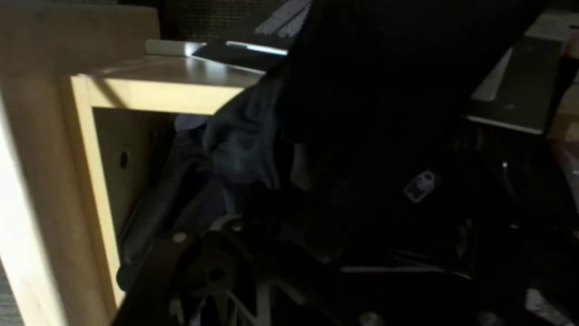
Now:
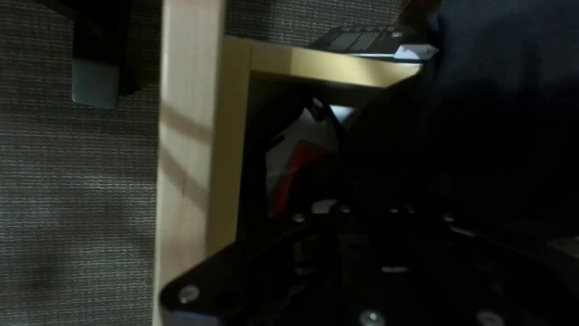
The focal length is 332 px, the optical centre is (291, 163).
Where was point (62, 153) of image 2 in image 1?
hidden
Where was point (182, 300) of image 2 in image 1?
on the gripper
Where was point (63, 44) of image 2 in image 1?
out of view
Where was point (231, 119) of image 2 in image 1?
[84, 154]
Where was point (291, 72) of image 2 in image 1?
[133, 107]
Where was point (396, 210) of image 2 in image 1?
on the gripper
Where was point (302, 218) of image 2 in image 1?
on the gripper
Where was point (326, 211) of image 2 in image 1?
on the gripper
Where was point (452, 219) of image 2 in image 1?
on the gripper
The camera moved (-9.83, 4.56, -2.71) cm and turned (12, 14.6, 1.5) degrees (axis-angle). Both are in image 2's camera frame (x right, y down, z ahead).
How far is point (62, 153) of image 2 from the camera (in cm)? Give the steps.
Same point in image 1: hidden, so can't triangulate
Estimated depth: about 70.8 cm
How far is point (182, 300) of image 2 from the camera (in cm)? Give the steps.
Same point in image 1: it moves with the camera, so can't triangulate
Estimated depth: about 8.3 cm
